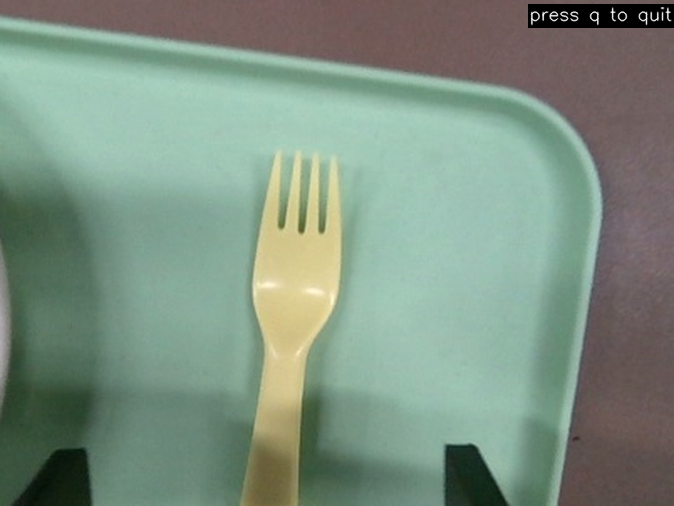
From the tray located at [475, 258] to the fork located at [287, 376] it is 6.5 cm.
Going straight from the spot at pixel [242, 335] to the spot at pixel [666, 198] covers 13.3 cm.
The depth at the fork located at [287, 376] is 18.9 cm.
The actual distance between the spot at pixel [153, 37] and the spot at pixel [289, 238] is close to 7.5 cm.
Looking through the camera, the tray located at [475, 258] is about 19.4 cm away.
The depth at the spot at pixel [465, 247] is 19.3 cm.
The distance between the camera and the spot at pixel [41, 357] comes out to 19.3 cm.
